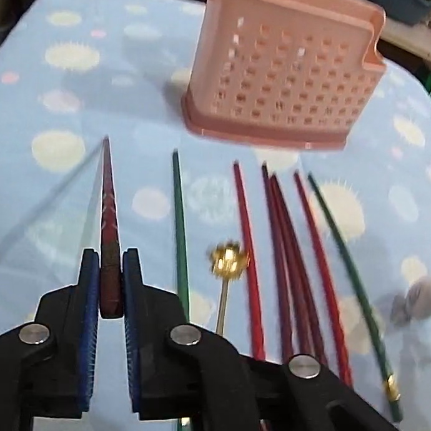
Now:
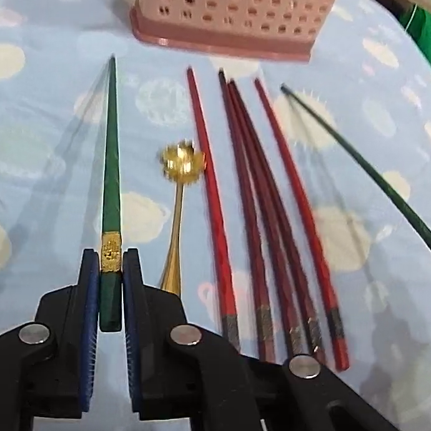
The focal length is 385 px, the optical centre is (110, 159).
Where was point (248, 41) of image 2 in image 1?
[291, 133]
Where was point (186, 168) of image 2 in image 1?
[232, 267]
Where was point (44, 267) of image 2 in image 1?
[107, 355]
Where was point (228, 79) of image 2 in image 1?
[271, 173]
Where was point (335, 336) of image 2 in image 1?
hidden
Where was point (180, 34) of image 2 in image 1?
[229, 127]
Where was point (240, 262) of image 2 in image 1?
[273, 350]
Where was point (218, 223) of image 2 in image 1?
[256, 316]
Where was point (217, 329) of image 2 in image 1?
hidden
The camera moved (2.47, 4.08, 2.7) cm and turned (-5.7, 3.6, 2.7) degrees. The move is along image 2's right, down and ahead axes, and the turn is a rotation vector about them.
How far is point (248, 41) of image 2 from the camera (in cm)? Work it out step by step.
Match in image 1: (291, 133)
Lens distortion: too large to triangulate
Depth by eye ≈ 32.3 cm
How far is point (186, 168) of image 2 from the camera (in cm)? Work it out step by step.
Match in image 1: (232, 267)
Lens distortion: too large to triangulate
Depth by eye ≈ 24.2 cm
